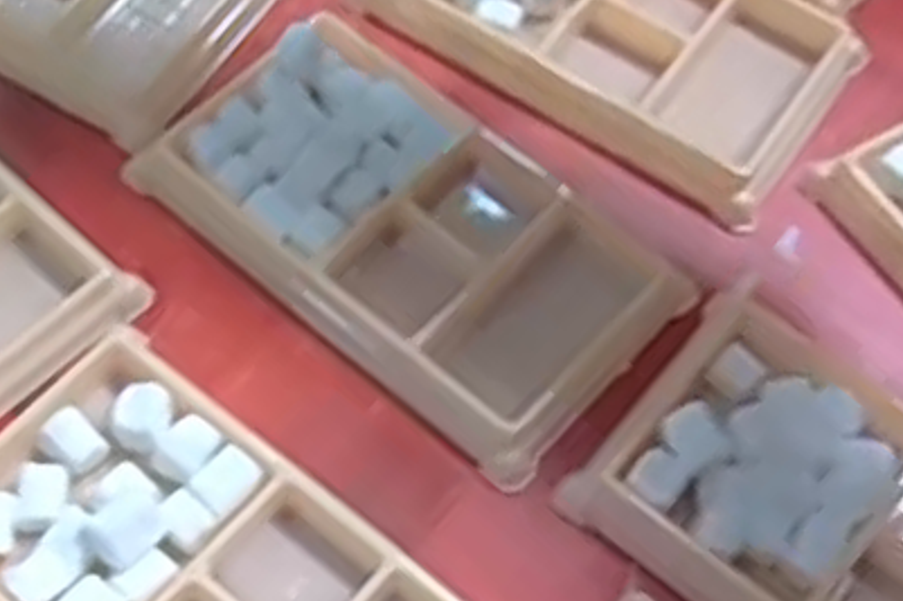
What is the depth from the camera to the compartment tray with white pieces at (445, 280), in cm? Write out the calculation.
Opposite edges: (222, 86), (598, 397)
True size across the line of sight ≈ 13.0 cm
Apparent size = √((598 − 222)² + (397 − 86)²) = 488 px
Focal length ≈ 1380 px
Distance from the camera = focal length × true size / apparent size = 1380 × 13.0 / 488 = 36.8 cm
